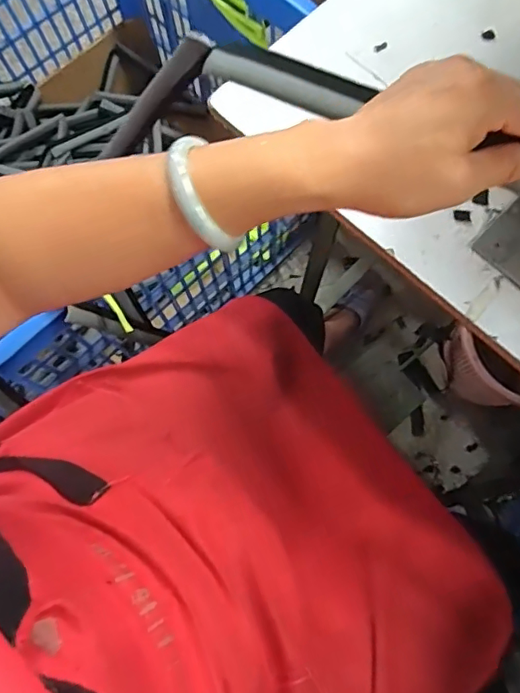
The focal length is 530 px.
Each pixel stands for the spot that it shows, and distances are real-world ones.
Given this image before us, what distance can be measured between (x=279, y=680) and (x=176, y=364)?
0.291 m

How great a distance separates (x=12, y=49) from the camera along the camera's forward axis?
0.985m

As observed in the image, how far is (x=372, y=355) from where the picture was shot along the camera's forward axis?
882 millimetres

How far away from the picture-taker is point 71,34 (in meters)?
1.049

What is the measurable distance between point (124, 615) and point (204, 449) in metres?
0.192

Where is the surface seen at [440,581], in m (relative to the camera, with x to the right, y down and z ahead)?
(0.171, 0.221, 0.509)

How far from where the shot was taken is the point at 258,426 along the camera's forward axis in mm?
572

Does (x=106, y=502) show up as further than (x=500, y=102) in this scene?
Yes

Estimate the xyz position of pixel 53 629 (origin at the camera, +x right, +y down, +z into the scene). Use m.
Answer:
(-0.116, 0.159, 0.310)

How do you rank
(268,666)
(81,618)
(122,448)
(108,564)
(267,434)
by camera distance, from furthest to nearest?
(267,434)
(122,448)
(268,666)
(108,564)
(81,618)

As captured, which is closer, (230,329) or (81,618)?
(81,618)

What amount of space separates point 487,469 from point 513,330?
0.692 metres

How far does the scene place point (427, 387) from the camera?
3.517ft

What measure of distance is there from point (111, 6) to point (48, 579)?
1.114 meters

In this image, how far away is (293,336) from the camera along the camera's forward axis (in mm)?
616

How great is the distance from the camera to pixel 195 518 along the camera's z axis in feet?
1.479

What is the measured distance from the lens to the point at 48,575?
13.23 inches

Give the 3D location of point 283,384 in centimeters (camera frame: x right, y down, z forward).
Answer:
(2.8, 4.2, 60.0)

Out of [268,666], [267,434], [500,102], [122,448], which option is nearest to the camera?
[500,102]

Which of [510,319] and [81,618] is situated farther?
[510,319]

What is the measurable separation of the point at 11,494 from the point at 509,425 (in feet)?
2.879

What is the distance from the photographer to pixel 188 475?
48.5cm

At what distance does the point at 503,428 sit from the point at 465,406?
7.9 centimetres
